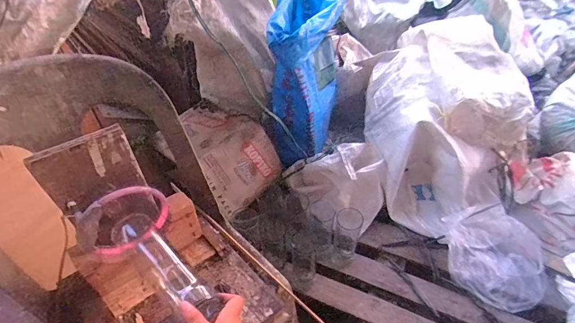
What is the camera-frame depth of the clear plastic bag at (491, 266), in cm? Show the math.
Opposite edges: (498, 204), (499, 309)
True span across the view ≈ 32.7 cm
Span in pixels = √((499 − 498)² + (309 − 204)²) = 105 px
Focal length ≈ 360 px
Distance = focal length × true span / span in pixels = 360 × 32.7 / 105 = 112.1 cm
